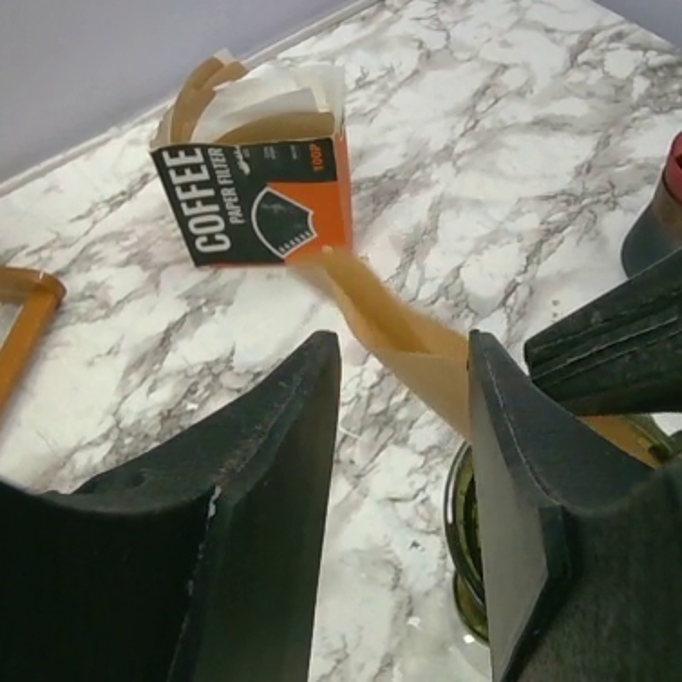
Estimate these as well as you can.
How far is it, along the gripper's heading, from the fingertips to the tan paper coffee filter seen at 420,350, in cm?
1.1
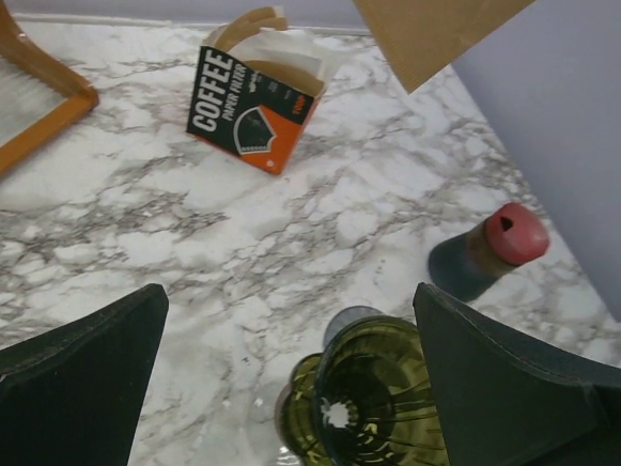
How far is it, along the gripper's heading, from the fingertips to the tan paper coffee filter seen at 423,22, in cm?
12.2
